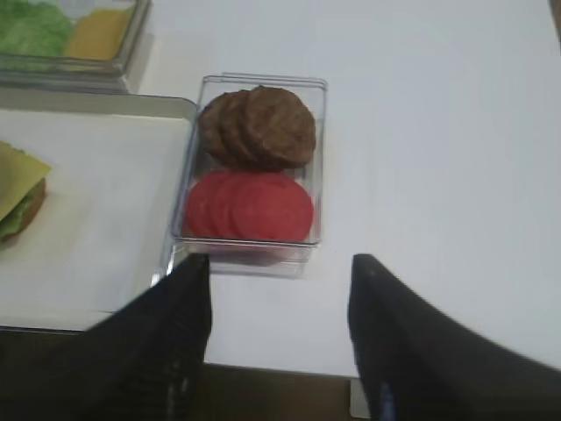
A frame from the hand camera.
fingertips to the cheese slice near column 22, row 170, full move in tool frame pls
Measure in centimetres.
left: 23.8 centimetres / down: 4.9 centimetres / forward: 28.2 centimetres

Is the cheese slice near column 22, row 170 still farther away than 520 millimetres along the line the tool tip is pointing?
no

